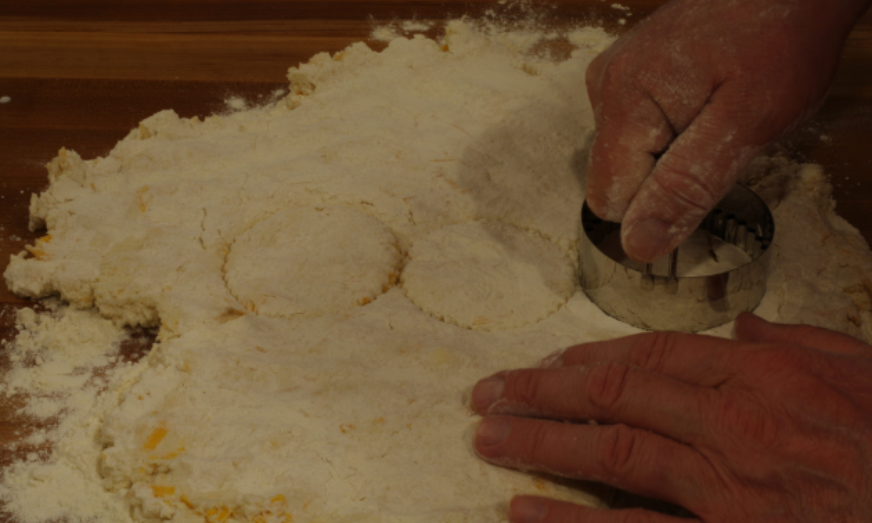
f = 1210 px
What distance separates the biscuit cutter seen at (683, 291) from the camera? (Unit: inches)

Depth: 17.7in.

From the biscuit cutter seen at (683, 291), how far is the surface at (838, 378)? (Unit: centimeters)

The distance is about 8.4cm.

